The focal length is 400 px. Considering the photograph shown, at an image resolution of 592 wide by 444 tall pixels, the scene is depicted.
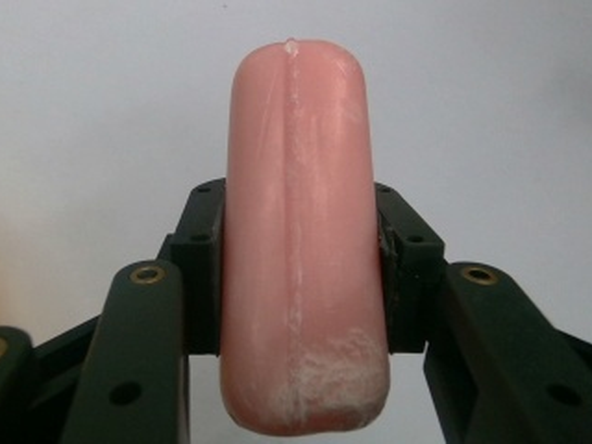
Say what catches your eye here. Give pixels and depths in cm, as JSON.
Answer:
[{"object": "pink block", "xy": [300, 250], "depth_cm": 8.1}]

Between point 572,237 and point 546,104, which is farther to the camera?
point 546,104

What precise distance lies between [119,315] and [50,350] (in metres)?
0.015

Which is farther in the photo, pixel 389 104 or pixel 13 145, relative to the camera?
pixel 389 104

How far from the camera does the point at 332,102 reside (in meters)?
0.092

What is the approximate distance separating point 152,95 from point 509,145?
0.833 ft

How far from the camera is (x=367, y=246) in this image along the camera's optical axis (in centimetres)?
8.6

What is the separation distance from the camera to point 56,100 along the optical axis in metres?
0.233

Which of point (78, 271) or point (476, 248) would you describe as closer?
point (78, 271)

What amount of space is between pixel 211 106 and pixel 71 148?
0.294 ft

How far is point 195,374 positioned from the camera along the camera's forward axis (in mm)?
190

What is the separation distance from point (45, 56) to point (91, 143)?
7.4cm

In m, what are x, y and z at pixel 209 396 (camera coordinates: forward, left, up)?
(0.188, 0.041, -0.083)

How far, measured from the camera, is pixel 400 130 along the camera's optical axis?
28.6 cm

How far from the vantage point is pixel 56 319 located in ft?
0.605

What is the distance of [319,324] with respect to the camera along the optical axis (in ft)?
0.252

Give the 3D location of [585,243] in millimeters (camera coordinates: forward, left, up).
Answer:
(283, -193, -14)

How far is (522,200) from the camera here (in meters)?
0.285
